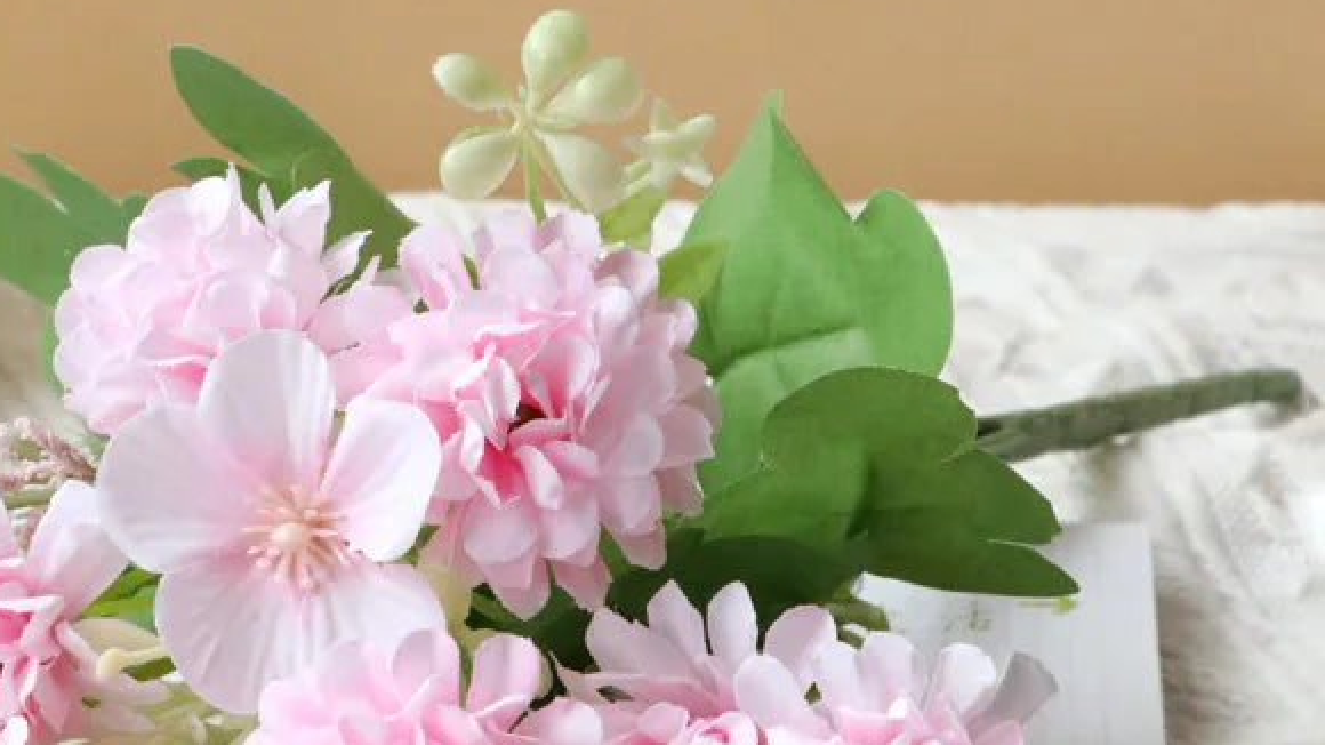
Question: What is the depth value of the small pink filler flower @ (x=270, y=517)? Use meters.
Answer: 0.544 meters

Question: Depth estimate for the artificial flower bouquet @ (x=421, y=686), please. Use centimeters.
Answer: 53.4 centimeters

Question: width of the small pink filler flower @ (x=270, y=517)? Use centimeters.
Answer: 4.6 centimeters

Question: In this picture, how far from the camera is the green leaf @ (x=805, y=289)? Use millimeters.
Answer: 610 millimeters

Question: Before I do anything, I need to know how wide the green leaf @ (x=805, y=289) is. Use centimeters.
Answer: 5.1 centimeters

